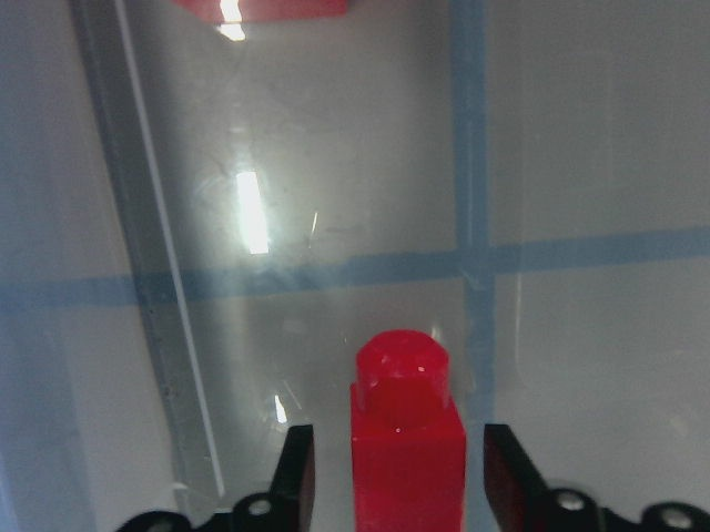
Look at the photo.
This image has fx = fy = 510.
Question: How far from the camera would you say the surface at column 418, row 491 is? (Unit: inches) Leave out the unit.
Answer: 5.6

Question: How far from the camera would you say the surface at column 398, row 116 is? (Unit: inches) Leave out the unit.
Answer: 5.9

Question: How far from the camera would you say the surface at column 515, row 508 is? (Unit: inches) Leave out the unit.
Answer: 4.7

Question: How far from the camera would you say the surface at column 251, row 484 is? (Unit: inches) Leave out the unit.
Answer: 7.1

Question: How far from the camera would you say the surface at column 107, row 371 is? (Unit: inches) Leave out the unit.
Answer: 6.5

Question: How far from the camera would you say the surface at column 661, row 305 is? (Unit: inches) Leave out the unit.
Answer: 6.6

